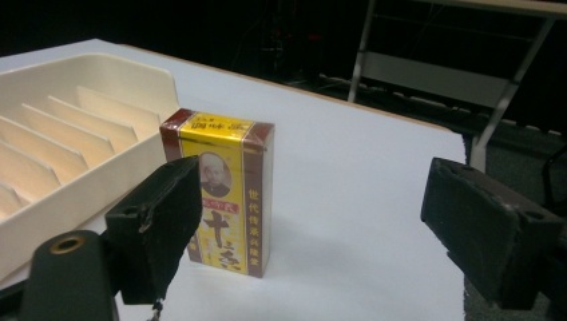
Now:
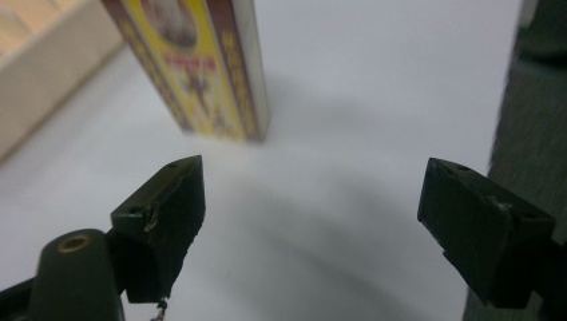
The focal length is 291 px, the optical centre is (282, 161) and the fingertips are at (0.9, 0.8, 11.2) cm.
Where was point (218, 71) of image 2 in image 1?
[239, 214]
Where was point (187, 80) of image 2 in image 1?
[211, 220]
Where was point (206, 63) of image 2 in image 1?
[231, 208]
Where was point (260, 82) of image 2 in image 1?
[268, 225]
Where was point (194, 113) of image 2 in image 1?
[207, 246]
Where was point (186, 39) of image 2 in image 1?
[221, 190]
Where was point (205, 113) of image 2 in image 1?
[217, 247]
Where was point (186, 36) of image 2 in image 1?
[222, 188]
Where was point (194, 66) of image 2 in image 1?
[220, 209]
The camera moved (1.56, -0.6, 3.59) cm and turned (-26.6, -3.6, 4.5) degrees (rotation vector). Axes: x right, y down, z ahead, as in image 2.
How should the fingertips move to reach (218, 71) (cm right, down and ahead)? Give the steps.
Match in image 1: (239, 214)
Lens distortion: small
Corrected for the turn = (239, 214) rotated by (26.6, 3.6, -4.5) degrees = (256, 79)
Disparity in x = 256 - 218 = 38 px
Pixels from centre = 256 - 282 = -26 px
Depth = (focal length * move right - pixels from centre * move ahead) / disparity = (291 * 1.56 - (-26) * 3.59) / 38 = (453.96 - (-93.34)) / 38 = 547.3 / 38 = 14.4 cm
Right of the camera = (x - centre x) * depth / focal length = (218 - 282) * 14.4 / 291 = -3.2 cm
Down from the camera = (y - centre y) * depth / focal length = (71 - 161) * 14.4 / 291 = -4.5 cm
Offset = (right, down, depth) - fingertips = (-3.2, -4.5, 14.4) - (0.9, 0.8, 11.2) = (-4.1, -5.3, 3.2) cm
Would the fingertips close on that exact spot? no
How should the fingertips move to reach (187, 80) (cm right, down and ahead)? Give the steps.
Match in image 1: (211, 220)
Lens distortion: small
Corrected for the turn = (211, 220) rotated by (26.6, 3.6, -4.5) degrees = (229, 87)
Disparity in x = 229 - 187 = 42 px
Pixels from centre = 229 - 282 = -53 px
Depth = (focal length * move right - pixels from centre * move ahead) / disparity = (291 * 1.56 - (-53) * 3.59) / 42 = (453.96 - (-190.27)) / 42 = 644.23 / 42 = 15.3 cm
Right of the camera = (x - centre x) * depth / focal length = (187 - 282) * 15.3 / 291 = -5.0 cm
Down from the camera = (y - centre y) * depth / focal length = (80 - 161) * 15.3 / 291 = -4.3 cm
Offset = (right, down, depth) - fingertips = (-5.0, -4.3, 15.3) - (0.9, 0.8, 11.2) = (-5.9, -5.1, 4.1) cm
Would the fingertips close on that exact spot? no
